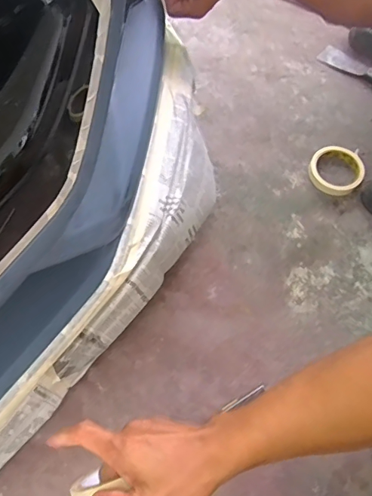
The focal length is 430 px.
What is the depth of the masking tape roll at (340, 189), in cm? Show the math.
Edge pixels: (308, 171), (365, 171)
True span: about 10.8 cm
Span in the image = 365 - 308 = 57 px
Distance from the camera = focal length * true span / span in the image = 430 * 10.8 / 57 = 81.5 cm
